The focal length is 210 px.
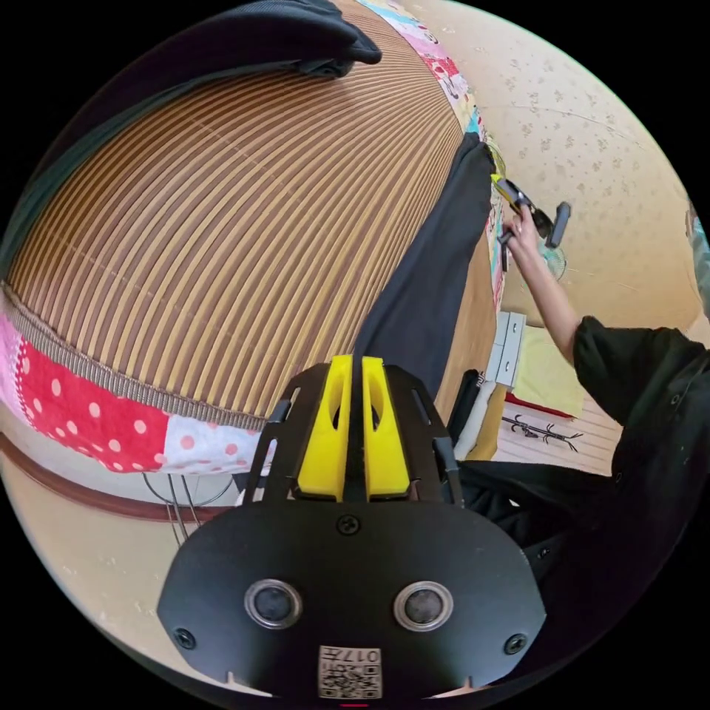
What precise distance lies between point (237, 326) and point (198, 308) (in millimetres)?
38

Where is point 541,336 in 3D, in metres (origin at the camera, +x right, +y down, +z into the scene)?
(2.607, -0.372, 2.285)

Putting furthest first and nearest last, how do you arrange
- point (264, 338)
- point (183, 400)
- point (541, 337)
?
point (541, 337) → point (264, 338) → point (183, 400)

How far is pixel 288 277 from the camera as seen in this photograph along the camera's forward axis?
0.19m

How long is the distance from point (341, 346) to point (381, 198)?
0.24m

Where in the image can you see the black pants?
(436, 281)

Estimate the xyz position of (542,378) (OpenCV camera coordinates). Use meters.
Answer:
(2.508, 0.209, 2.179)

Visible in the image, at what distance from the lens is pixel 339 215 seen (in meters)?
0.21

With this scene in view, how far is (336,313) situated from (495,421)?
3.682ft

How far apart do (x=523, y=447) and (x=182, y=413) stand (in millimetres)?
3467

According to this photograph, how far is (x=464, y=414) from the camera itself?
1039 millimetres

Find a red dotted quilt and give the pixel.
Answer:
[89, 421]

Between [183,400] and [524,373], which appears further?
[524,373]

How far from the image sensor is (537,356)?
7.453 ft

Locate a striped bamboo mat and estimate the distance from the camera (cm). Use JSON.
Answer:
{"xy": [222, 214], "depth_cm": 12.4}

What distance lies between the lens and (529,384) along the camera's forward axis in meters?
2.26

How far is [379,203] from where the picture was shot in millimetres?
262

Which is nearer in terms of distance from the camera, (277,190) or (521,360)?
(277,190)

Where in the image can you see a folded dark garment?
(325,36)

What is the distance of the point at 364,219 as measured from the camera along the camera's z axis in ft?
0.82

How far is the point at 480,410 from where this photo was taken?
100.8cm
